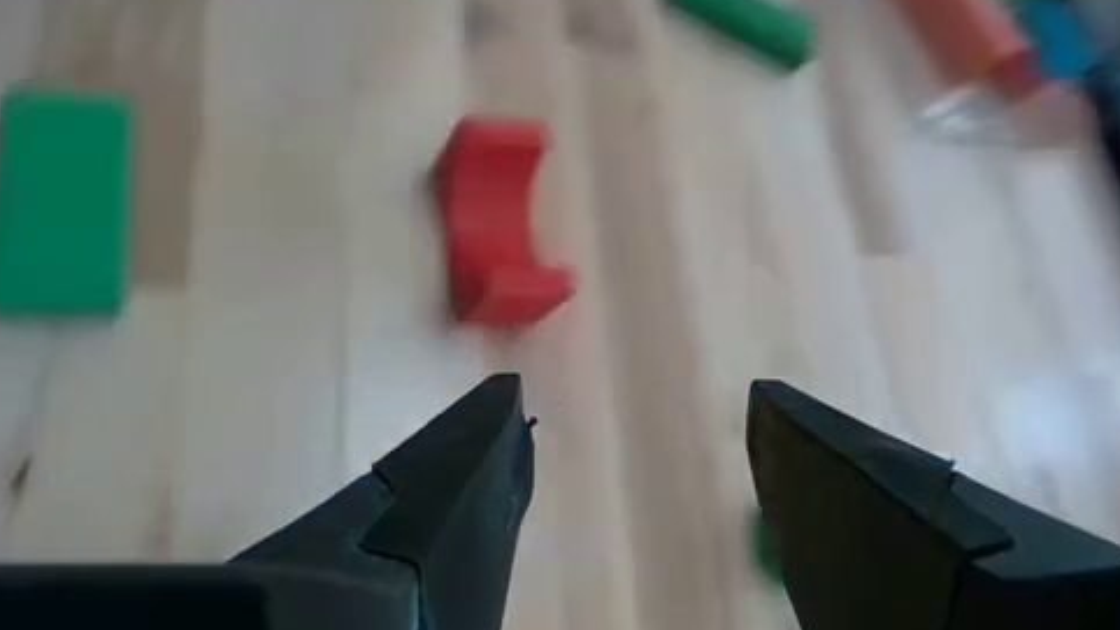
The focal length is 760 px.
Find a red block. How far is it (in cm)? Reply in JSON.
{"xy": [507, 289], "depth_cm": 22.2}
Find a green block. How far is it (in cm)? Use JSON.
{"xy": [63, 156], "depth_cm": 19.9}
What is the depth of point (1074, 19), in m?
0.430
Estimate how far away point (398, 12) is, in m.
0.278
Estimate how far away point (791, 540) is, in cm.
9.0
